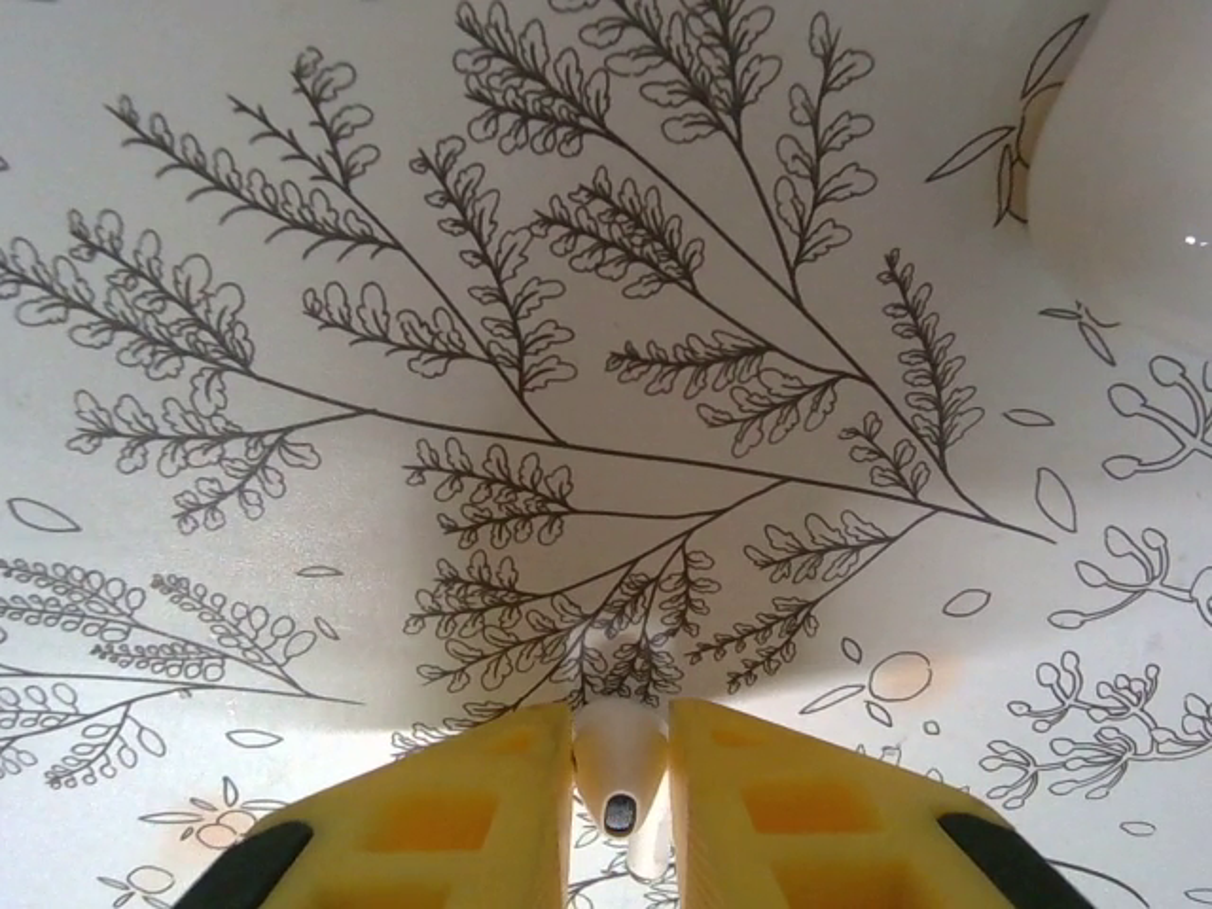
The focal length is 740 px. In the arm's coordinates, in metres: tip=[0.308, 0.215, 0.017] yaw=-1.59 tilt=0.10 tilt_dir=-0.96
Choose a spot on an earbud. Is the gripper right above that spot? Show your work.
Earbud: pixel (620, 758)
Going straight down, the gripper lands at: (620, 735)
Offset right in the image ≈ 0.000 m
Offset up in the image ≈ -0.002 m
Image right, in the arm's axes = (cos(yaw), sin(yaw)) = (cos(-1.59), sin(-1.59)) = (-0.019, -1.000)
Image up, in the arm's axes = (-sin(yaw), cos(yaw)) = (1.000, -0.019)
Move = offset right × image right + offset up × image up = 0.000 × (-0.019, -1.000) + (-0.002) × (1.000, -0.019) = (-0.002, 0.000) m
New position = tip + move = (0.308, 0.215) + (-0.002, 0.000) = (0.306, 0.215) m
Length of the move = √((-0.002)² + 0.000²) = 0.002 m
Lined up (within 0.02 m)? 0.002 < 0.02, so yes
